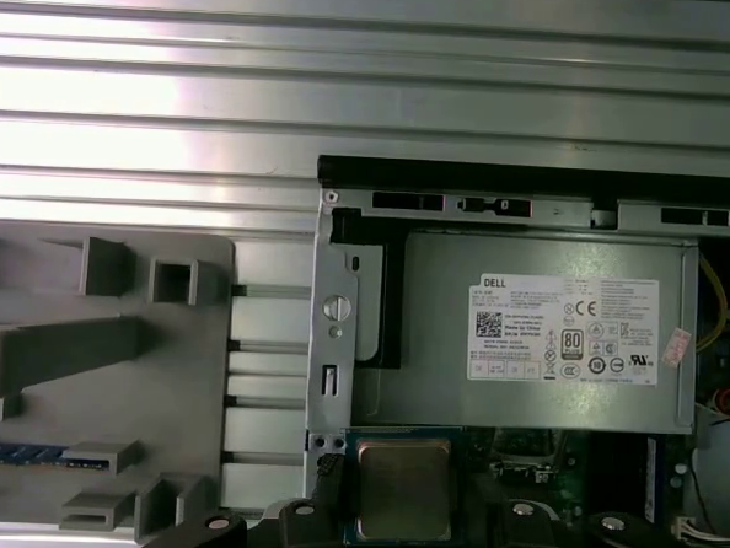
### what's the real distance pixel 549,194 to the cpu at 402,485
I'd say 11.8 centimeters.

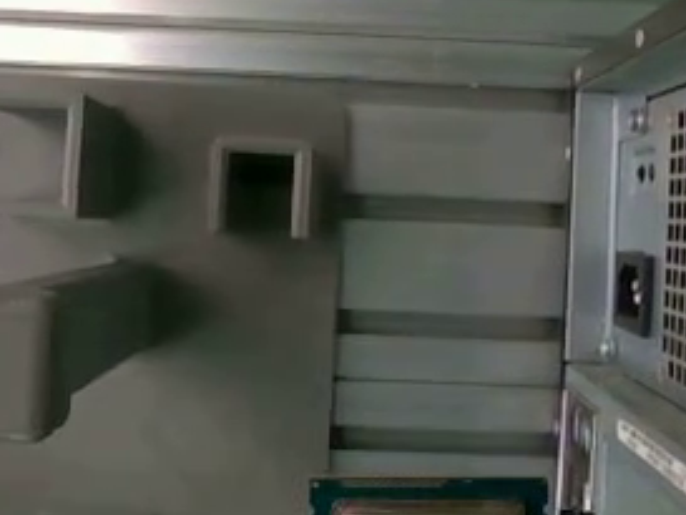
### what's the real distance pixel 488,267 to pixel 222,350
I'd say 9.6 centimeters.

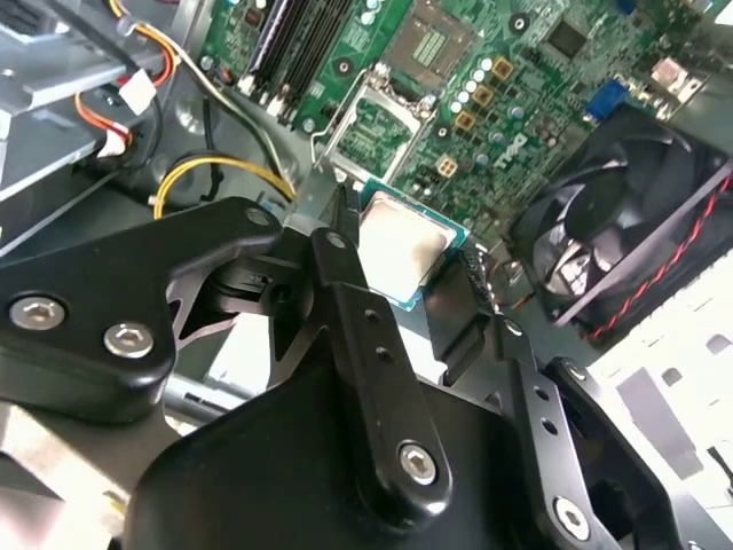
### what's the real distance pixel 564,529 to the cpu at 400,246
I'd say 9.8 centimeters.

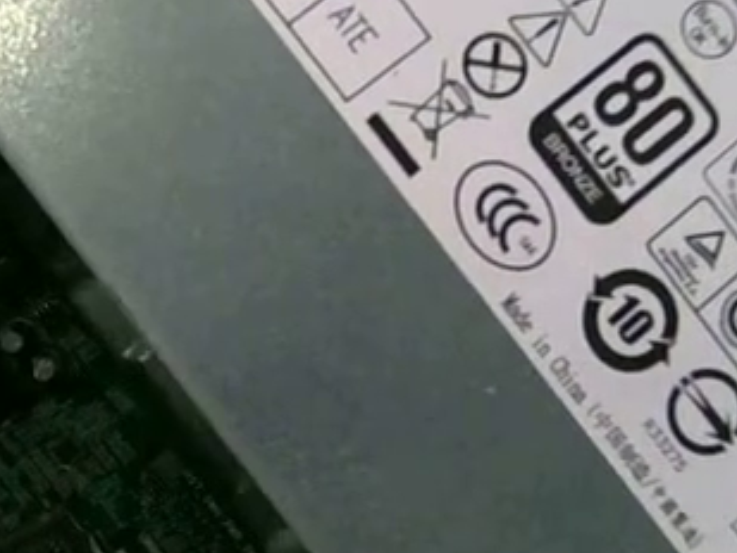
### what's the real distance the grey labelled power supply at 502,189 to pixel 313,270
I'd say 1.4 centimeters.

